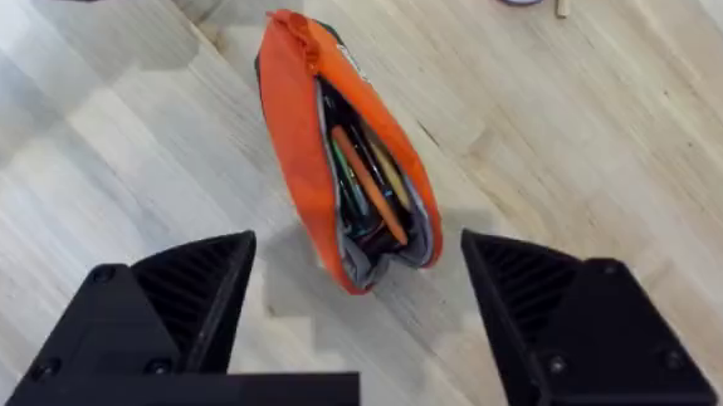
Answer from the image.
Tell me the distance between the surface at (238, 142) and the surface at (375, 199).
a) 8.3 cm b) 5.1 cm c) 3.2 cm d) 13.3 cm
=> d
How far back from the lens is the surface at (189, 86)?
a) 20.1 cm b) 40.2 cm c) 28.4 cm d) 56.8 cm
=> b
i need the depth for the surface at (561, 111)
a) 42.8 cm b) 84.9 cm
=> a
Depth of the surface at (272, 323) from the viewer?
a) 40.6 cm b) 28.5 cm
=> a
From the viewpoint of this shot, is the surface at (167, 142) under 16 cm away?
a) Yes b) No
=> b
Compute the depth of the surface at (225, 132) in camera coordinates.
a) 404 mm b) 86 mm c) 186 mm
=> a
